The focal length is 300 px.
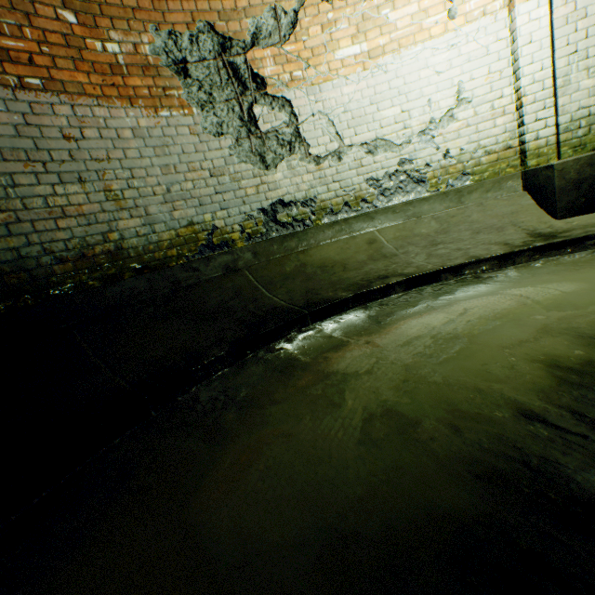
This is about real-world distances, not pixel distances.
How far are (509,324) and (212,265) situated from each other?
9.10 feet

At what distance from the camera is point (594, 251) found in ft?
7.49

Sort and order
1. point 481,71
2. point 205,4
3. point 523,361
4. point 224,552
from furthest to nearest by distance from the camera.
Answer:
1. point 481,71
2. point 205,4
3. point 523,361
4. point 224,552

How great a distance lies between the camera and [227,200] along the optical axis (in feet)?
11.4

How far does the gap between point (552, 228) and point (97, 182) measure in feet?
13.8

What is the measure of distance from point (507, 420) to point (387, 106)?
12.4 feet

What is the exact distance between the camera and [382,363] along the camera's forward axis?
1.49 meters

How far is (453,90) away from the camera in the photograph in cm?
344

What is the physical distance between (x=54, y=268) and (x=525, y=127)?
15.9ft

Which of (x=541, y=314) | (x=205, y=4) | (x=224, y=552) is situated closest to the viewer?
(x=224, y=552)

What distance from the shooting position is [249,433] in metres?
1.23

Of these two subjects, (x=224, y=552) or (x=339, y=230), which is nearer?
(x=224, y=552)

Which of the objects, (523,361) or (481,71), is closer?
(523,361)

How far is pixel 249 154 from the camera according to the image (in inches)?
138

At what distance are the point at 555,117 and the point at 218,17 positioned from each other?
3823 millimetres

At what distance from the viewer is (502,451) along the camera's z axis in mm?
850

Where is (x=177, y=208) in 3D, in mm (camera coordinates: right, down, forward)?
(-1299, -958, 3209)

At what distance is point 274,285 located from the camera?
310 centimetres

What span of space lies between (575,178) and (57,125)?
15.2ft

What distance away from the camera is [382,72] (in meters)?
3.47

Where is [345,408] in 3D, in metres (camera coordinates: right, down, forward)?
(0.20, 0.46, 1.23)

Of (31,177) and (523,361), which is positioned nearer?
(523,361)

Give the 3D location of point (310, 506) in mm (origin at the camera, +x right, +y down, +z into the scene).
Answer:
(38, 590, 841)
